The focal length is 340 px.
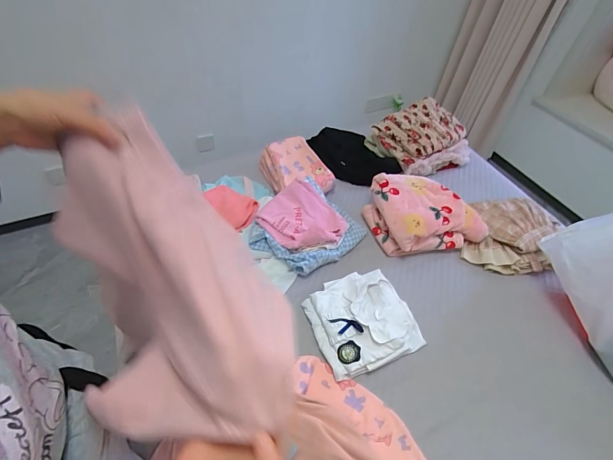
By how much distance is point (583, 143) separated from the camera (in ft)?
5.532

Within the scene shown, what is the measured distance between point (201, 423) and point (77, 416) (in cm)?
18.6

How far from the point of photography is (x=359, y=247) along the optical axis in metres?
1.057

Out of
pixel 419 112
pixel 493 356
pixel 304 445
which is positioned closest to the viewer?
pixel 304 445

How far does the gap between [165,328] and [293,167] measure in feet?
2.876

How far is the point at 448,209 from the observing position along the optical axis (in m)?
1.031

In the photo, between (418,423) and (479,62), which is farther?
(479,62)

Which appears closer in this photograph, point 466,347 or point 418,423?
point 418,423

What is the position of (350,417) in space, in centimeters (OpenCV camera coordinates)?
(9.5, 41.1, 76.1)

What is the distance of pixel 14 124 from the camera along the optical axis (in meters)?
0.338

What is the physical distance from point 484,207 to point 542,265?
248mm

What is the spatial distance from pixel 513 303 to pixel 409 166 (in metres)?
0.547

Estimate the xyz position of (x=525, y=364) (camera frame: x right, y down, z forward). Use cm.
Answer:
(55.5, 33.9, 88.0)

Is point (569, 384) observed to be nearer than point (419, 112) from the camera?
Yes

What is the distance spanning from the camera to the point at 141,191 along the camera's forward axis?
312 mm

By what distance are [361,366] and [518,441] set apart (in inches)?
14.45

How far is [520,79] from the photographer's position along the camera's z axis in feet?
6.053

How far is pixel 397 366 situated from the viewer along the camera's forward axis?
869 mm

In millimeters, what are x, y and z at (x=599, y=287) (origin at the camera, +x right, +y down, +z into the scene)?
(702, 138, 828)

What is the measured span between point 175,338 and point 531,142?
7.157 ft

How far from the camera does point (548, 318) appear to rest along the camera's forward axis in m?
0.958

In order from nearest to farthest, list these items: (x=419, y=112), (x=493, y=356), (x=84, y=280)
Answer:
1. (x=493, y=356)
2. (x=419, y=112)
3. (x=84, y=280)

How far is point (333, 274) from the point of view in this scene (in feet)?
3.306
